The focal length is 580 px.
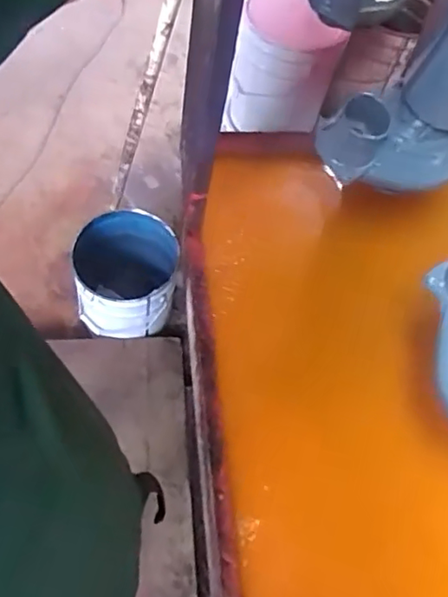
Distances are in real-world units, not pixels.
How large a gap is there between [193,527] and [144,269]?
695 mm

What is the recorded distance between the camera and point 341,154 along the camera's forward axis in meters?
0.824

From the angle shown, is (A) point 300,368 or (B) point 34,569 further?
(A) point 300,368

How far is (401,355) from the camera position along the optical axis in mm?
1245

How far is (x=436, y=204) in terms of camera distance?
4.325 feet

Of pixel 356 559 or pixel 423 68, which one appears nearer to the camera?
pixel 423 68

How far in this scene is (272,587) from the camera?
1.190 m

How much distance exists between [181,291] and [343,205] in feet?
2.192

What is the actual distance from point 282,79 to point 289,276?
0.589m

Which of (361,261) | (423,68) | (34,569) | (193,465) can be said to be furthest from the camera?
(193,465)

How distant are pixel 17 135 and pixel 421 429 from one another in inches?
68.74

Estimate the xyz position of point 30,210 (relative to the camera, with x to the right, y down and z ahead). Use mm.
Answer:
(-686, -311, 2000)

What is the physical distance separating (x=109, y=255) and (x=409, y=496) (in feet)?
3.087

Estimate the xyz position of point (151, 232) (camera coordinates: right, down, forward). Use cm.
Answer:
(-20.7, -18.7, 161.8)

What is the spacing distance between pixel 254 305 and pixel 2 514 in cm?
102.8

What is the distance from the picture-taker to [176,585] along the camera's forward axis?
1.392 metres

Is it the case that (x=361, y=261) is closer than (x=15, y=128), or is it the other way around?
(x=361, y=261)

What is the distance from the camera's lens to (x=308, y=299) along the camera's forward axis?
1.306 m

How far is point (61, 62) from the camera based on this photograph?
233.1cm

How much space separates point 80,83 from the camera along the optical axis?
7.539 ft

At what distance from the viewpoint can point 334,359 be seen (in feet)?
4.223

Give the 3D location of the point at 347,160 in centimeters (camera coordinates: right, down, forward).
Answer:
(17.3, -19.5, 82.5)

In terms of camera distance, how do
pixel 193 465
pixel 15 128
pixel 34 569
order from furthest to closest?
pixel 15 128 → pixel 193 465 → pixel 34 569
